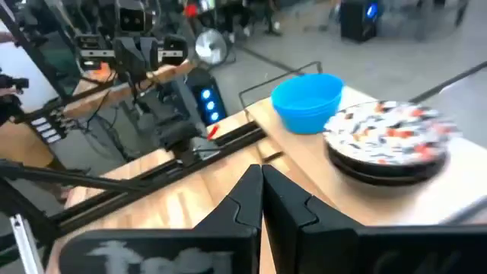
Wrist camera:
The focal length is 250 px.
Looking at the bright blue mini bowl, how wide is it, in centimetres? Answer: 10.4 cm
